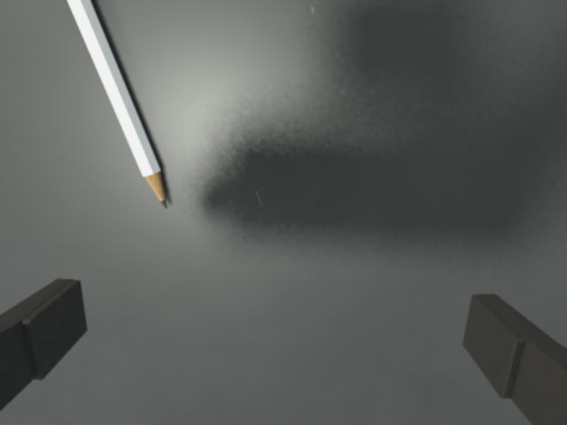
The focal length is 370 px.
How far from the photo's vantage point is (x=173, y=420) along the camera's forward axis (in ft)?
0.72

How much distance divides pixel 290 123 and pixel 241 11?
0.05m

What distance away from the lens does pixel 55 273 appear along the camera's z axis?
190mm

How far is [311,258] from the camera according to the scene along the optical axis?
18.5cm

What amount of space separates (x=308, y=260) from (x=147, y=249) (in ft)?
0.27

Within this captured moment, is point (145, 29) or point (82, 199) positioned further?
point (82, 199)

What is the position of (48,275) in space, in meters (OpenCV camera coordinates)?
(-0.123, 0.033, 0.191)

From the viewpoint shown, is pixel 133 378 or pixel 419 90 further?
pixel 133 378

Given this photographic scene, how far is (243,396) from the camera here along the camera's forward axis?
0.21 meters

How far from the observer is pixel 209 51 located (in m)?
0.16

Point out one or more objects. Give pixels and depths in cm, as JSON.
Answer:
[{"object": "pencil", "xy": [118, 94], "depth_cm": 15.4}]

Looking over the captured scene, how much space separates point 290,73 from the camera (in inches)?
6.22

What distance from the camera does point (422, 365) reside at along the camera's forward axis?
203mm

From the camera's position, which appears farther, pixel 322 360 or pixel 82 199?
pixel 322 360

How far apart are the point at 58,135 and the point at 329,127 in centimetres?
12.4

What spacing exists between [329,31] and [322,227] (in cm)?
8.7

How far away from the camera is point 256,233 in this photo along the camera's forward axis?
0.18 metres

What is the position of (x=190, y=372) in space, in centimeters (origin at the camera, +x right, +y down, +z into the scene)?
(-5.3, 9.1, 20.8)
